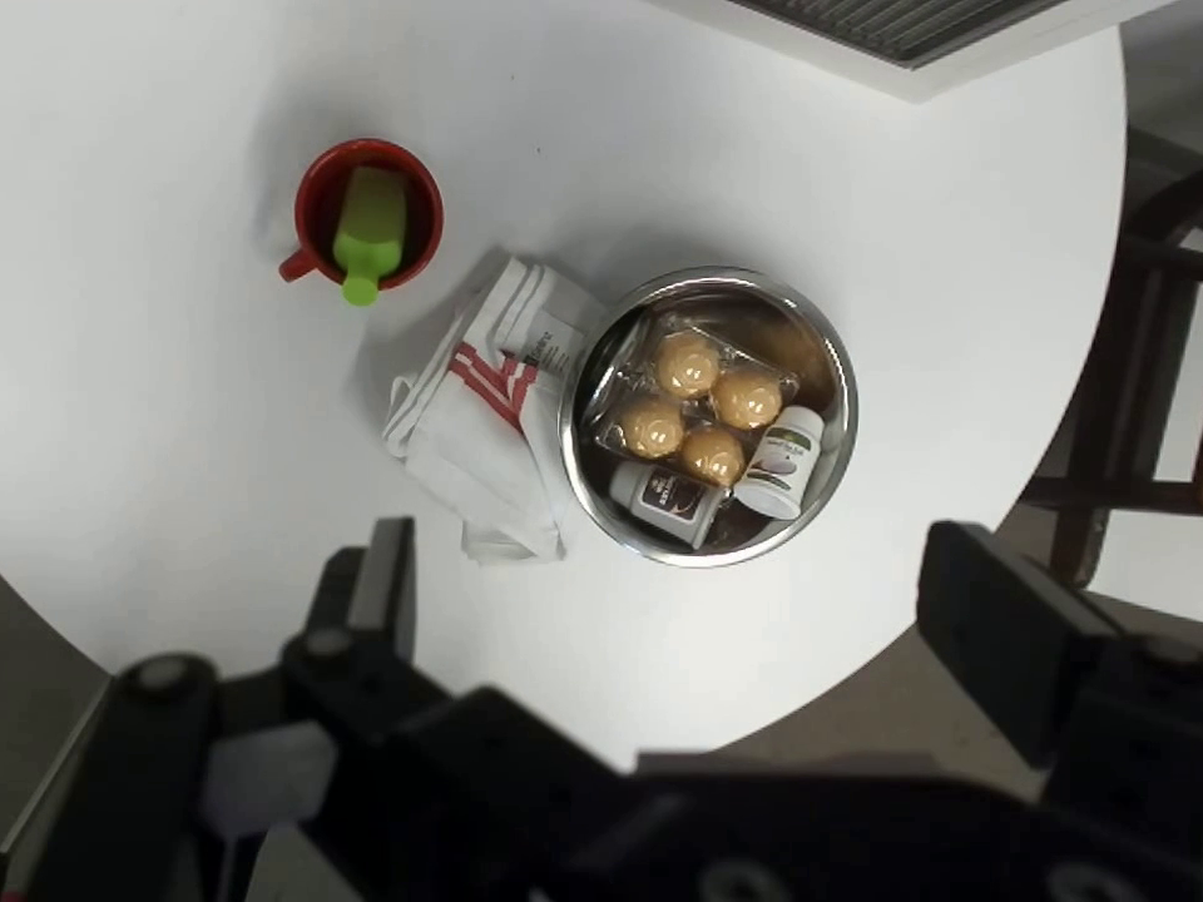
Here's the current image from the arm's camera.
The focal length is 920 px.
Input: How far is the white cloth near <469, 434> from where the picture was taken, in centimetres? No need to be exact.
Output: 65
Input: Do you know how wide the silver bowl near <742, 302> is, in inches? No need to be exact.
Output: 7
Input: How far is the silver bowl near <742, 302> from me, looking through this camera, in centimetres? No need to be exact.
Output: 61
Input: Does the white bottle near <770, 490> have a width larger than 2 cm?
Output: Yes.
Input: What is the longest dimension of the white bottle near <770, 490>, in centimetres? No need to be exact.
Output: 8
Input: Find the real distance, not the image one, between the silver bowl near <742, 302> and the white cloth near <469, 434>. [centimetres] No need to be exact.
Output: 20
